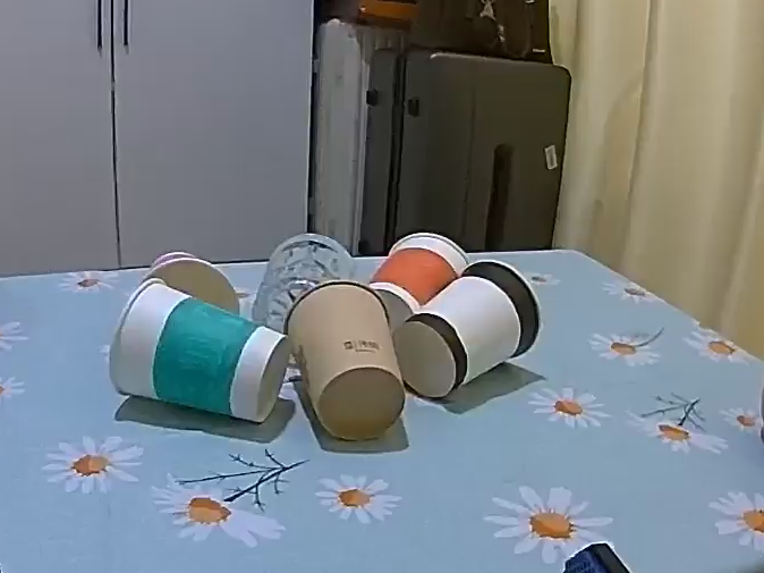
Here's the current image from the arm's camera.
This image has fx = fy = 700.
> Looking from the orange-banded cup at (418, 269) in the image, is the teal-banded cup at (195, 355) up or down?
Down
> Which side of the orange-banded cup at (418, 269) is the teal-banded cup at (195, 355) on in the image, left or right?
Left
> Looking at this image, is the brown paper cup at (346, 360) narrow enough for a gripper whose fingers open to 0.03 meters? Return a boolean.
False
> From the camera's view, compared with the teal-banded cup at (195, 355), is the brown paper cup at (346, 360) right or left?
Right
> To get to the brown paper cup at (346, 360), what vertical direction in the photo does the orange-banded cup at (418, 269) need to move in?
Down
